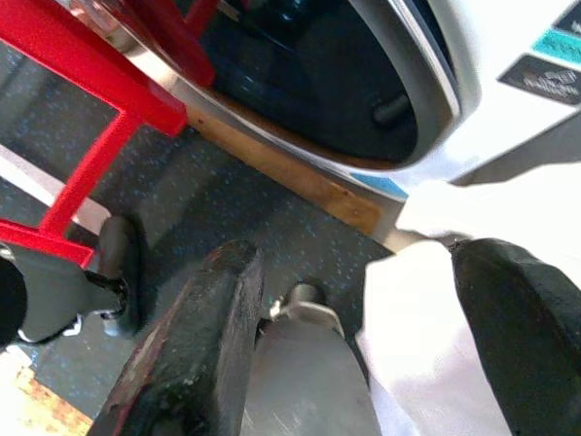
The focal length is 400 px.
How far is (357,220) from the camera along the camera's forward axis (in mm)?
687

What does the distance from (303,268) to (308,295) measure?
51 mm

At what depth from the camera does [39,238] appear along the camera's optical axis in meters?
0.52

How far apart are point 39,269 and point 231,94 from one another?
346 mm

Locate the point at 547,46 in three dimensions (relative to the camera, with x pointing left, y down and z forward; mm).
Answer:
(-121, -81, 179)

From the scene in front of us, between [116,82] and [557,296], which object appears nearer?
[557,296]

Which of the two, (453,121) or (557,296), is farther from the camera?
(453,121)

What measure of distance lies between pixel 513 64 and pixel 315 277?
47.6 cm

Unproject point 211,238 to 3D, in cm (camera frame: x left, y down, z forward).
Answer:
(12.9, 3.4, 64.7)

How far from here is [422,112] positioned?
0.833 ft

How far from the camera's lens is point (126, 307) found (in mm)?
606

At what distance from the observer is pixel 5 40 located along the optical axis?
349mm

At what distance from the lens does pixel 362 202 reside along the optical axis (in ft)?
2.27

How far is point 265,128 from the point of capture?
58.5cm

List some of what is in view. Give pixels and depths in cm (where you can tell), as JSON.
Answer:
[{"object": "floor", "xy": [207, 205], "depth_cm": 65.0}, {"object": "washer door", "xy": [314, 69]}]

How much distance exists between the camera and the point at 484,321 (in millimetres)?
87

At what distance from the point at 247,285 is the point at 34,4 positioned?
0.41 metres

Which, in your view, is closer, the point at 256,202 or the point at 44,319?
the point at 44,319
